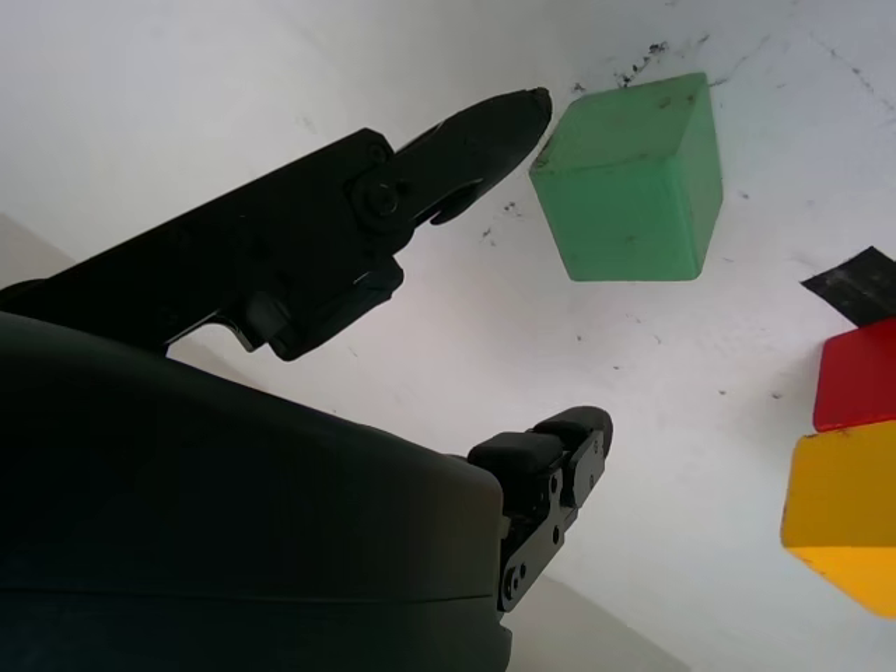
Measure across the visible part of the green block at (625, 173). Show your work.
Physical span ≈ 6.8 cm
Edge pixels: (613, 89), (642, 280)
Span in the image = √((642 - 613)² + (280 - 89)²) = 193 px
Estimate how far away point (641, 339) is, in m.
0.289
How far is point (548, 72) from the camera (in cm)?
20.3
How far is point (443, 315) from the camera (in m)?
0.365
